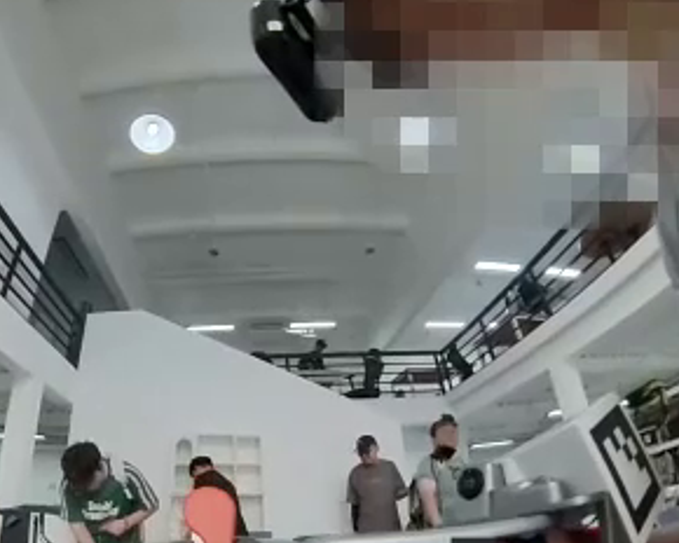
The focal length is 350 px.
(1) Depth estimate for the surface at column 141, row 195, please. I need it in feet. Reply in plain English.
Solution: About 16.0 ft.
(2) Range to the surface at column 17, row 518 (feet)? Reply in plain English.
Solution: Close to 4.0 ft.
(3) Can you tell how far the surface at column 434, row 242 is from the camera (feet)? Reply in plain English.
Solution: The camera is 22.9 ft from the surface at column 434, row 242.
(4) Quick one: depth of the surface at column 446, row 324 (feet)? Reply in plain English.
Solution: The surface at column 446, row 324 sits about 28.3 ft away.
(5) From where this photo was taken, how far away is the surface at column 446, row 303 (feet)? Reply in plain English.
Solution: Looks like 27.4 ft.
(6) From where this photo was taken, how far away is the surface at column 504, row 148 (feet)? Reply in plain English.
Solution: Looks like 18.8 ft.
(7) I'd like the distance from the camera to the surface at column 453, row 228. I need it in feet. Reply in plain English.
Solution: 22.3 ft.
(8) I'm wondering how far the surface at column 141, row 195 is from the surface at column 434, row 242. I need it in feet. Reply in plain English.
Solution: Around 16.7 ft, point to point.
